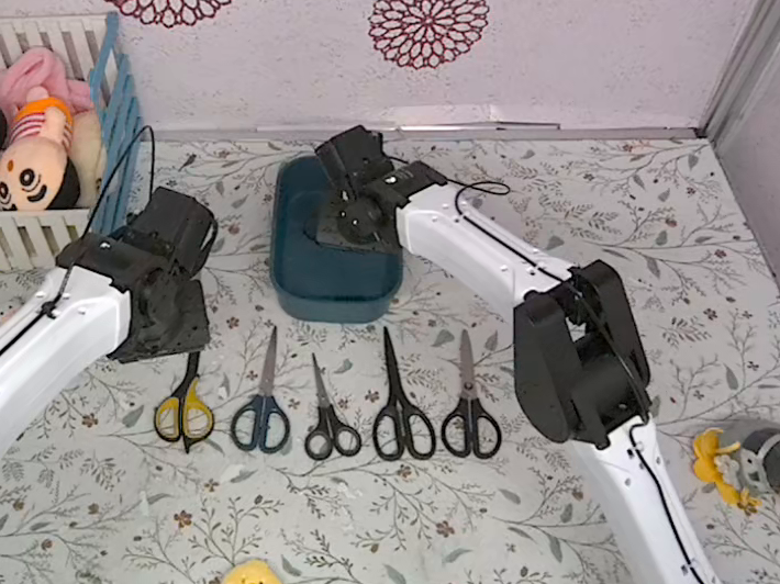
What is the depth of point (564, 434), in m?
0.650
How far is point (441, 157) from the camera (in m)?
1.227
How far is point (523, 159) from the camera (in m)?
1.222
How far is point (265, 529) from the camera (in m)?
0.871
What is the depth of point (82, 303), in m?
0.582
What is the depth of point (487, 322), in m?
1.037
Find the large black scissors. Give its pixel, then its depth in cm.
(403, 429), 93.5 cm
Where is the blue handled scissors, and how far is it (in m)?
(262, 423), 0.948 m
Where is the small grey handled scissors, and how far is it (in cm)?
(347, 440), 93.2 cm
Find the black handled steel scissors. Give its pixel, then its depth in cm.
(469, 427), 93.6 cm
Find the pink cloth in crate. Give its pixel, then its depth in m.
(41, 68), 1.108 m
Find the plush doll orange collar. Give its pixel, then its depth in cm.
(33, 171), 100.4 cm
